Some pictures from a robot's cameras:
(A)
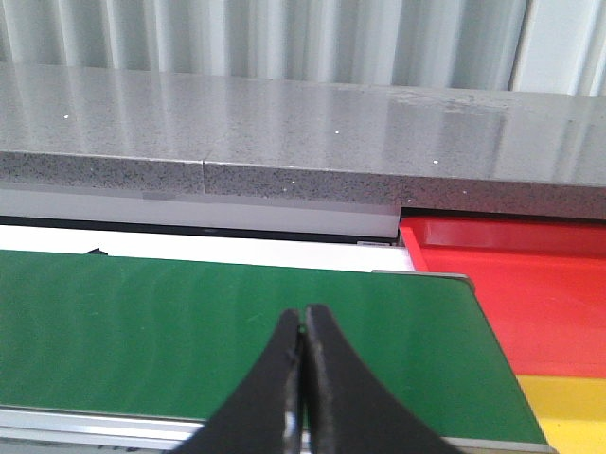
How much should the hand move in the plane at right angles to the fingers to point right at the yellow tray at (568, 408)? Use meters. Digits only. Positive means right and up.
[0.183, -0.169]
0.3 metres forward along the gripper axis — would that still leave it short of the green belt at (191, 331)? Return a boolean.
false
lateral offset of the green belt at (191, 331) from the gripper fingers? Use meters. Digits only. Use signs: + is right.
-0.072
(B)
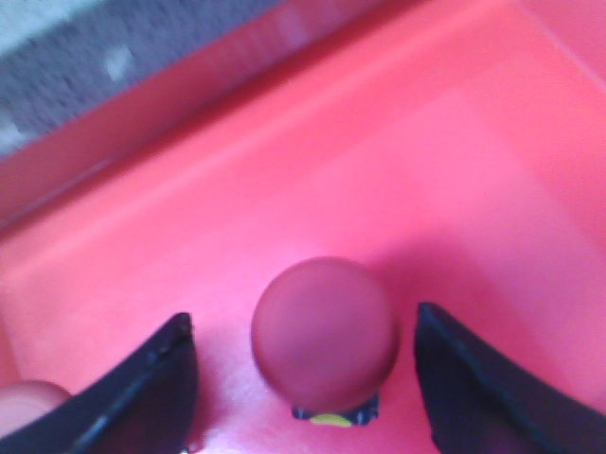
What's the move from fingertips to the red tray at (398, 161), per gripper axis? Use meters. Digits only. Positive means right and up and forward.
[0.041, 0.019, 0.113]
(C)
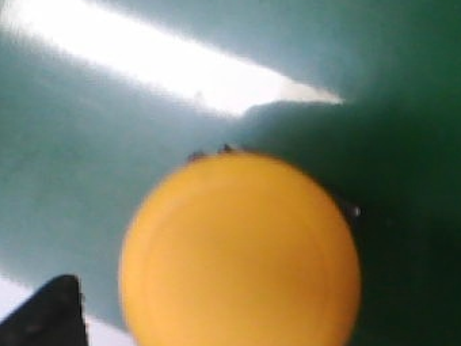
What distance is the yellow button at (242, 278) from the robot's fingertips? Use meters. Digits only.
0.012
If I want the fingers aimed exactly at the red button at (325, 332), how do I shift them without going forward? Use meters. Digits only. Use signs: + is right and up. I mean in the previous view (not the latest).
[0.003, 0.000]
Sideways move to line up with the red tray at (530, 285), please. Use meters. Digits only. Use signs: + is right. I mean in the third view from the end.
0.234
